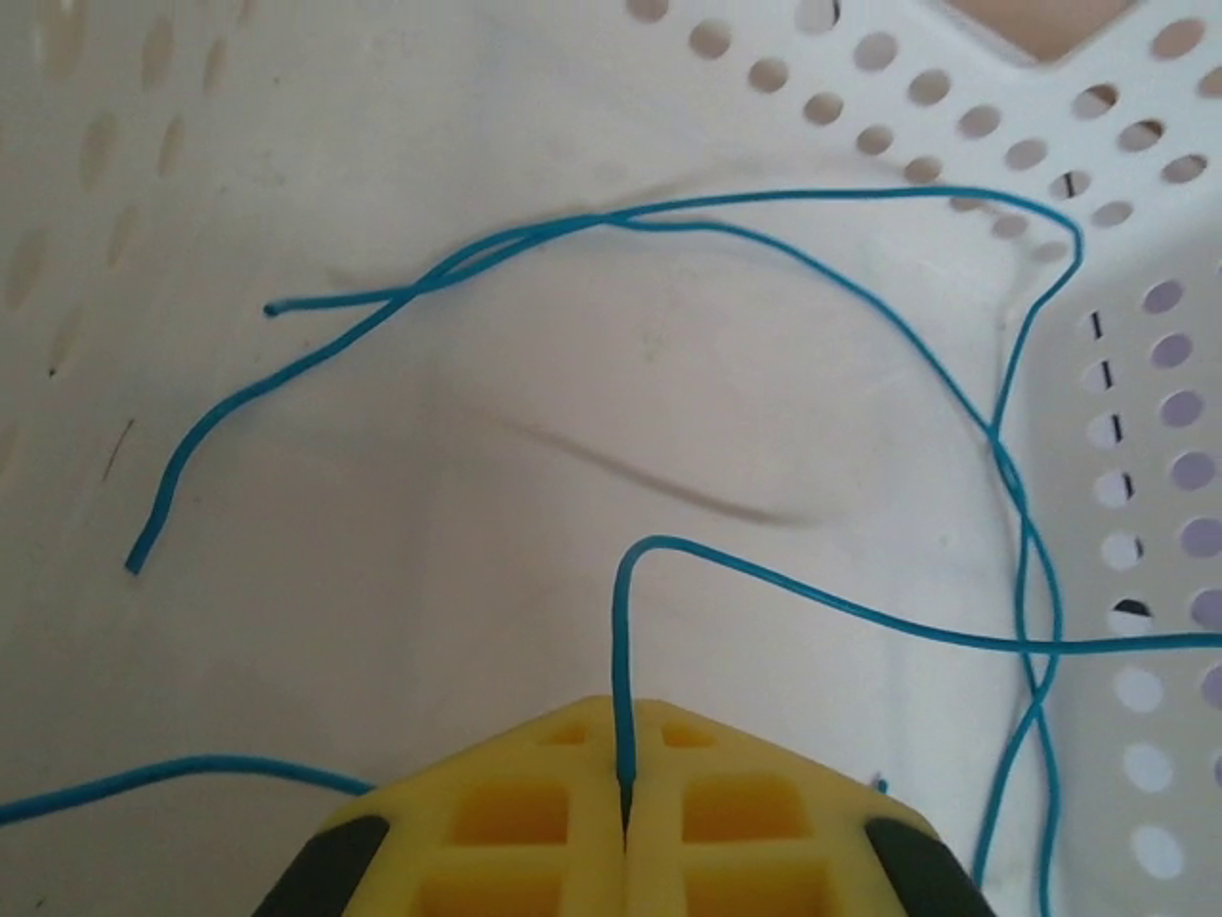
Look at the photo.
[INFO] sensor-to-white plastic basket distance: 11 centimeters.
